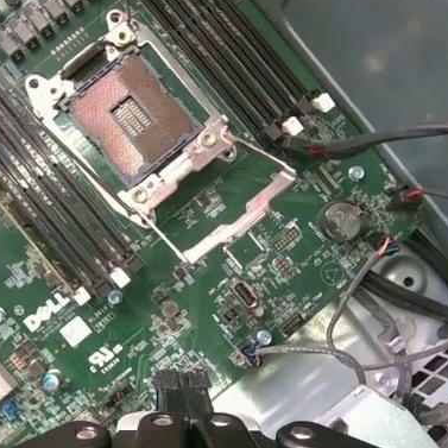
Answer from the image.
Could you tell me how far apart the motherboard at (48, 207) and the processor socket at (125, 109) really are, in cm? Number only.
6.6
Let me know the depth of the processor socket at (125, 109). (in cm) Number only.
24.8
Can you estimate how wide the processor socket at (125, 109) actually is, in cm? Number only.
5.9
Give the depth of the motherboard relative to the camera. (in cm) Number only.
24.6
